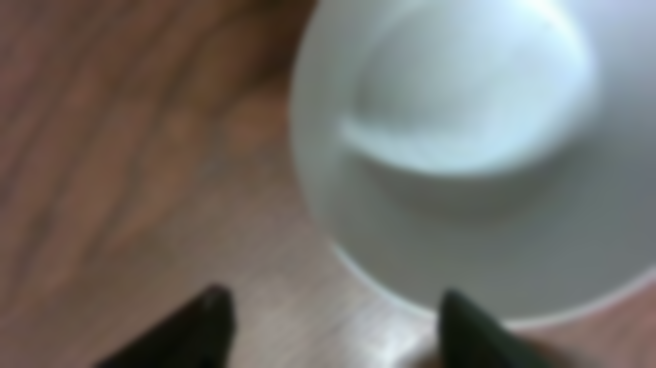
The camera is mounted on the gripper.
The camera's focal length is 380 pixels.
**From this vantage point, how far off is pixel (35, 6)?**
14.1 cm

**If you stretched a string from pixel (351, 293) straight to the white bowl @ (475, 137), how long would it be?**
8.1 cm

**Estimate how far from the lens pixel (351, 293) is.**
16.1 cm

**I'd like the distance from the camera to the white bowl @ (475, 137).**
14.4 cm

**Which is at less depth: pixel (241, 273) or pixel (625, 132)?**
pixel (625, 132)

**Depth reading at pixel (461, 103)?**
14.2 cm

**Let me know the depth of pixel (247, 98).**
14.5 cm

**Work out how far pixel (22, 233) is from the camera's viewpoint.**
16.1 cm

